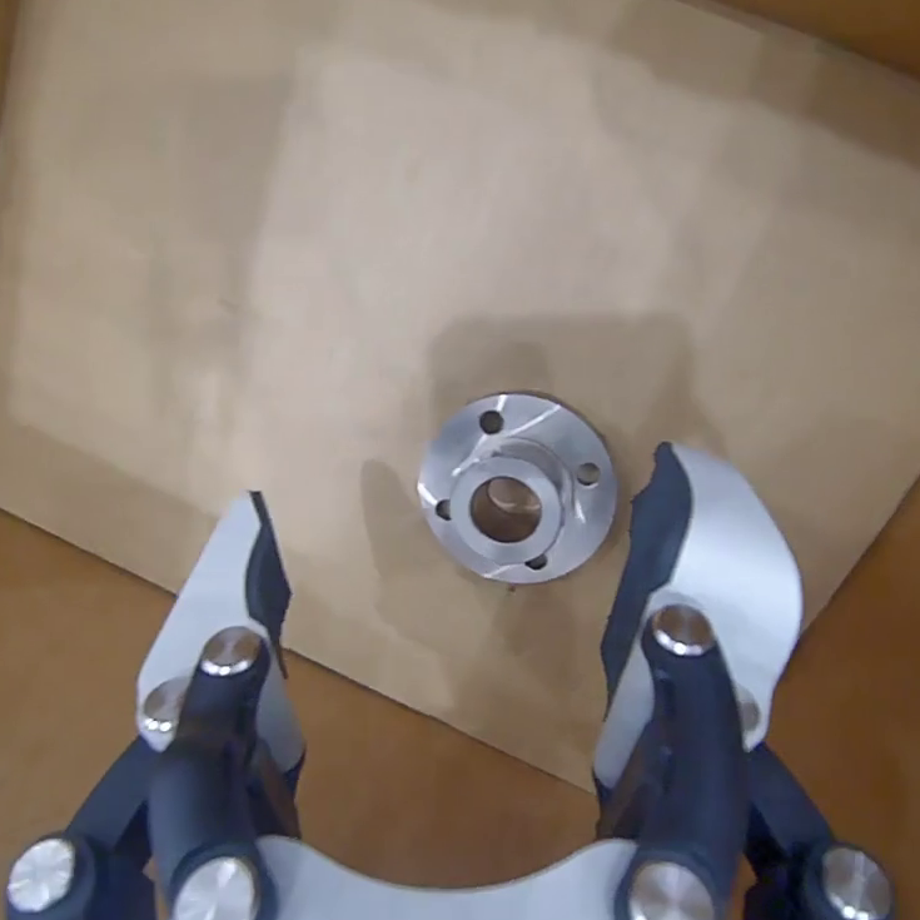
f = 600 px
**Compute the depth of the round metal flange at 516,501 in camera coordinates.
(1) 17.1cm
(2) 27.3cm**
(1) 17.1cm

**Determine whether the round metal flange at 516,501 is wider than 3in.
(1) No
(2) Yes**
(1) No

